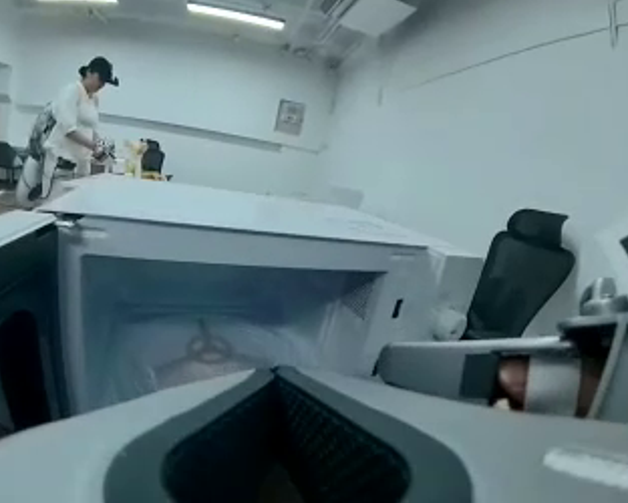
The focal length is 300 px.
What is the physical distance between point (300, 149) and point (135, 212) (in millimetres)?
4983

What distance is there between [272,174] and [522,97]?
3.803 meters

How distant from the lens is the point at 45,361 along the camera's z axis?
0.146 meters

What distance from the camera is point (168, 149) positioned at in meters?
4.170

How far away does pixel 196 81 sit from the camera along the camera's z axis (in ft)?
13.051

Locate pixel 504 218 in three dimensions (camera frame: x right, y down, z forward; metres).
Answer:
(1.237, -0.195, 1.856)

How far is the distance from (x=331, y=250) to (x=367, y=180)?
3.465m

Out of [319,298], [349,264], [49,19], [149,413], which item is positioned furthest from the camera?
[49,19]

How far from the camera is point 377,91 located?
3.474 m

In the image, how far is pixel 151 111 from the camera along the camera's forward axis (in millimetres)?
3884

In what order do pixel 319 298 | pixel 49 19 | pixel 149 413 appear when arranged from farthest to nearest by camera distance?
pixel 49 19, pixel 319 298, pixel 149 413

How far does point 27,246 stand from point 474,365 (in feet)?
0.727

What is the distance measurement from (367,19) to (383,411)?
3779mm

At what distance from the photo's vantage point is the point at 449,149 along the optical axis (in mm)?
2361

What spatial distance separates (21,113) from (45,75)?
721mm

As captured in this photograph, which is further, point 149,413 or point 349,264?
point 349,264

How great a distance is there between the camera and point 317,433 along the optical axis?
0.088 m

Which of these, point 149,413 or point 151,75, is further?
point 151,75

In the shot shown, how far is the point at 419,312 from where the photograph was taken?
340 mm

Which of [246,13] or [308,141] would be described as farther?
[308,141]

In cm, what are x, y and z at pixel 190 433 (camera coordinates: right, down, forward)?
(-2.9, 4.5, 6.5)

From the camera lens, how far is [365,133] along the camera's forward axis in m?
3.694

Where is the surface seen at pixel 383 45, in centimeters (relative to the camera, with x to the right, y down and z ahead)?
(95.5, -256.8, 336.2)
